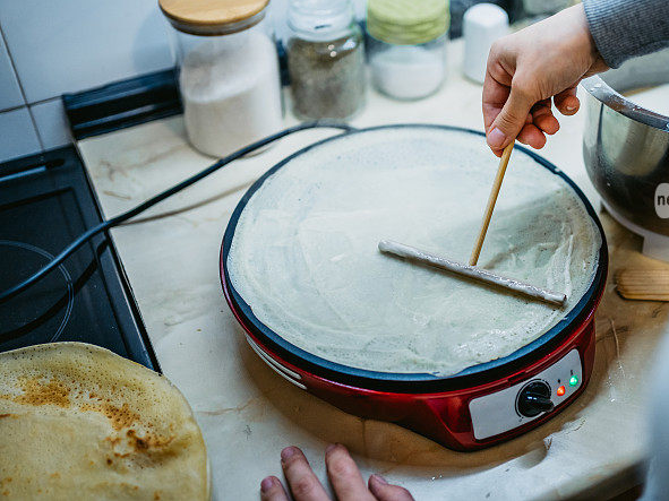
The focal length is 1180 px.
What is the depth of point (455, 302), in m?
0.913
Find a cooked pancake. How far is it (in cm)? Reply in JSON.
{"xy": [420, 209], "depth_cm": 99.6}
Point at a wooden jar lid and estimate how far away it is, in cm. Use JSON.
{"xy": [215, 1], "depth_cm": 104.4}
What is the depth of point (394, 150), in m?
1.049
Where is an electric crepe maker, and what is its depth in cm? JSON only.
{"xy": [447, 396], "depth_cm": 85.6}
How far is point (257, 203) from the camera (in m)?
0.986
